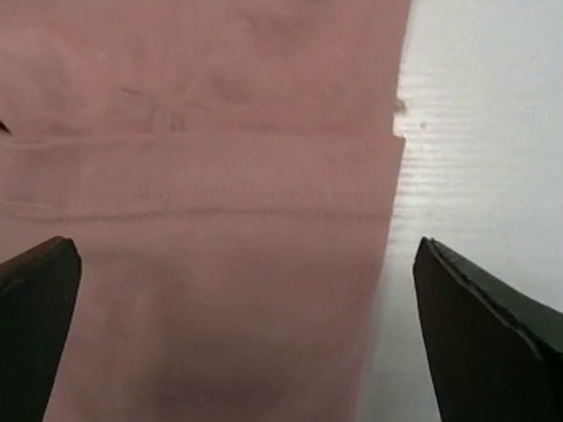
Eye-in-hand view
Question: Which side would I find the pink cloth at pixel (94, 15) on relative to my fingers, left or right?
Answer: Left, I think.

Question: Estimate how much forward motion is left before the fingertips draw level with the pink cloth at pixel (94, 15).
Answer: Something like 11 centimetres.

